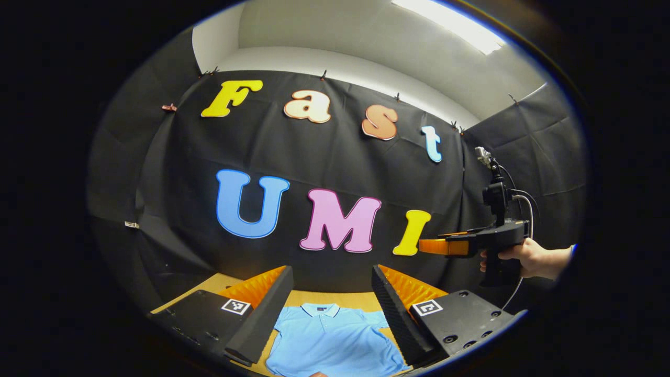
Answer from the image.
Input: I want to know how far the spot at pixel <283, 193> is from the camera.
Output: 690 mm
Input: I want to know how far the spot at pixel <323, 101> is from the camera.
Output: 786 mm
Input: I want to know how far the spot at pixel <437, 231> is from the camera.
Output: 834 mm
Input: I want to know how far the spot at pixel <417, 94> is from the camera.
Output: 1504 mm
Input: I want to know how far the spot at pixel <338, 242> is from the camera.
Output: 743 mm
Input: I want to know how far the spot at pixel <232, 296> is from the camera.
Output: 73 mm
